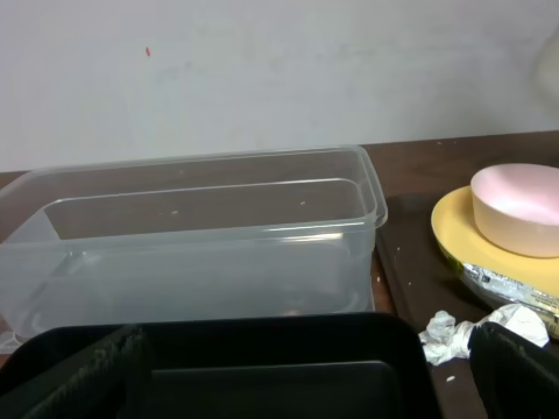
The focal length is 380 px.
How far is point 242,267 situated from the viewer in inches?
10.50

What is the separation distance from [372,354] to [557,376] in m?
0.214

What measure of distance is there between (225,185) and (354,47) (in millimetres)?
298

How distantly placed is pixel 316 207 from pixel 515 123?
1.374ft

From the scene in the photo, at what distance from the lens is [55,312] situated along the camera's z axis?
11.87 inches

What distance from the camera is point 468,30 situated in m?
0.504

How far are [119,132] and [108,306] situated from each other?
37.5cm

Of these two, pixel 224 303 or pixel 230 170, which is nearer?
pixel 224 303

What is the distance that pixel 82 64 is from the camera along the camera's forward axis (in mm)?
546

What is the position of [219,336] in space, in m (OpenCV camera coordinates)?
(-0.041, 0.089, 0.268)

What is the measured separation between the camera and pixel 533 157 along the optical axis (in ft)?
1.664

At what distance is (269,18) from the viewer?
506 mm

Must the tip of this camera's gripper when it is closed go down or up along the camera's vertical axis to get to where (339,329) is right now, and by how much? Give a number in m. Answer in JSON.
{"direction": "down", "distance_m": 0.049}

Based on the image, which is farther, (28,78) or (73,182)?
(28,78)

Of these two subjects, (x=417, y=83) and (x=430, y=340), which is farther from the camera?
(x=417, y=83)

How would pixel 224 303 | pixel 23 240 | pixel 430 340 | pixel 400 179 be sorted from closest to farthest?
pixel 430 340 → pixel 224 303 → pixel 23 240 → pixel 400 179

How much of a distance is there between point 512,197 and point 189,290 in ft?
1.109

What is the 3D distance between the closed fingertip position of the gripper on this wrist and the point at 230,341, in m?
0.188

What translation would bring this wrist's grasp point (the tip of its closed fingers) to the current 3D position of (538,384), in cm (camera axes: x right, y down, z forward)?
(3.9, -0.3, -3.3)

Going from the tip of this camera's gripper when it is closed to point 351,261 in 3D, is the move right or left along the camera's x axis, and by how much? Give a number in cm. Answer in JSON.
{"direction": "right", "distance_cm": 4.4}

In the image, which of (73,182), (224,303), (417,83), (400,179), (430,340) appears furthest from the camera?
(417,83)

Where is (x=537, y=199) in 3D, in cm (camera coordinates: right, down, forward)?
(27.1, -1.0, 37.5)

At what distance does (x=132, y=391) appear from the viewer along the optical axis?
9.4 cm

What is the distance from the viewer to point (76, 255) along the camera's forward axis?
264 mm

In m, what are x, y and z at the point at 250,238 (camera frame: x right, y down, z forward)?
(-0.018, 0.019, 0.250)

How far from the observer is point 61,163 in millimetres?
628

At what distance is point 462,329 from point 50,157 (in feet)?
2.083
